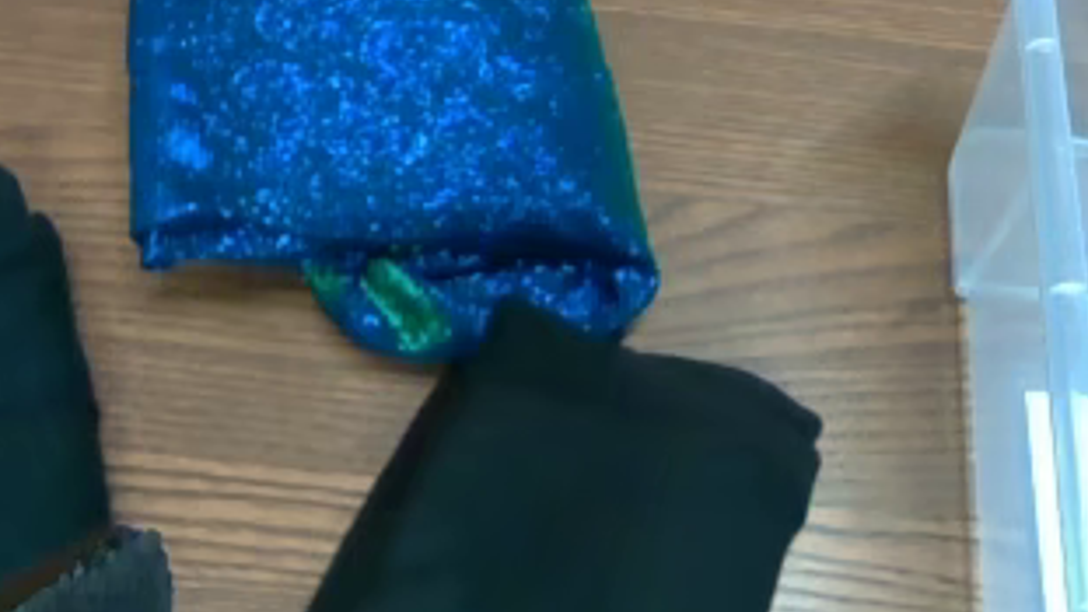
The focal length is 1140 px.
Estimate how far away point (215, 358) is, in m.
0.398
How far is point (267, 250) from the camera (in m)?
0.374
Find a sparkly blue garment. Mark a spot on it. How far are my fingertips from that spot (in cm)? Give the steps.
Where the fingertips would meet: pixel (696, 594), depth ≈ 9.5 cm
Sparkly blue garment: pixel (372, 99), depth ≈ 38.9 cm
Forward = object depth − fingertip depth = 38.9 − 9.5 = 29.4 cm
Right of the fingertips ≈ -11.4 cm
Down from the fingertips ≈ -6.5 cm
Total distance = √(forward² + right² + down²) = √(29.4² + (-11.4)² + (-6.5)²) = 32.2 cm
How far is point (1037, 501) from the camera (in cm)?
35.1
